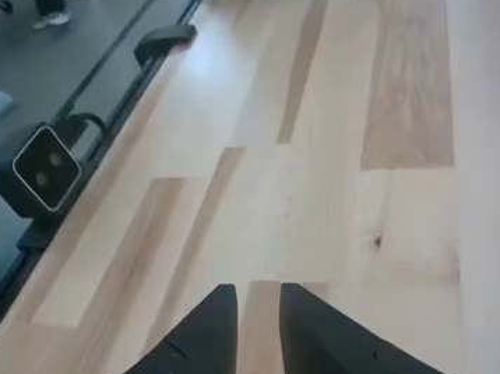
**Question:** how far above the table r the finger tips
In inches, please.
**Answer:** 3.3 inches

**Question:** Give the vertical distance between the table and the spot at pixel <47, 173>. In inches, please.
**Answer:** 1.2 inches

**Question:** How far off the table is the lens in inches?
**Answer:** 6.9 inches

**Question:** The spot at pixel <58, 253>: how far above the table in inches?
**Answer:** 0.0 inches

